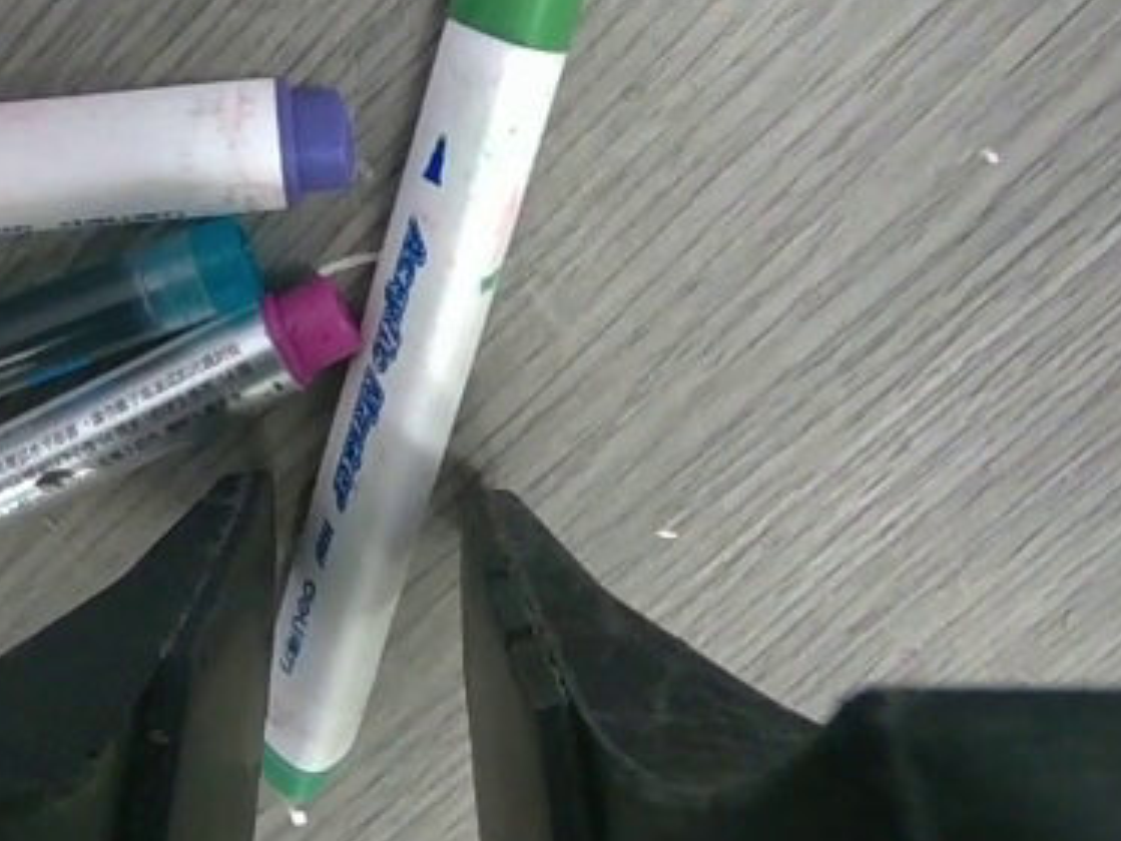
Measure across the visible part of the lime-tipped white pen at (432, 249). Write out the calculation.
Real size ≈ 1.2 cm
Opposite edges: (389, 237), (499, 268)
Size in the image = √((499 − 389)² + (268 − 237)²) = 114 px
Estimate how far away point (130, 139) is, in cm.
12.5
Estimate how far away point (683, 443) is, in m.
0.153
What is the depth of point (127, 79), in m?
0.131
